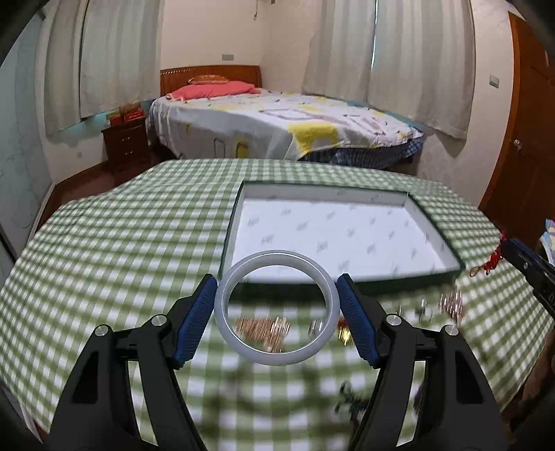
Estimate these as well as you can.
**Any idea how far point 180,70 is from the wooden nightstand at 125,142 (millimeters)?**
1023

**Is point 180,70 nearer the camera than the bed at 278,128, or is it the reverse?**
bed at 278,128

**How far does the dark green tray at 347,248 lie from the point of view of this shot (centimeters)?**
28.9

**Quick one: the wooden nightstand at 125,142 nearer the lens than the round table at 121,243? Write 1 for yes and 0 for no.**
0

